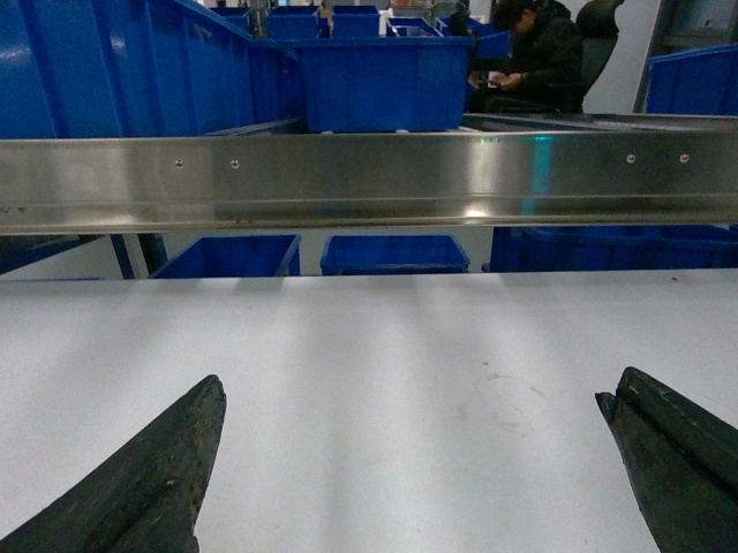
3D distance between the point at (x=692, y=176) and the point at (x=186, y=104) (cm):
57
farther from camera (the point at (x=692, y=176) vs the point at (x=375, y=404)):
point at (x=692, y=176)
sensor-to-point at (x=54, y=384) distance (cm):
42
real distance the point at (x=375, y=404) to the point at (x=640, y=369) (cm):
25
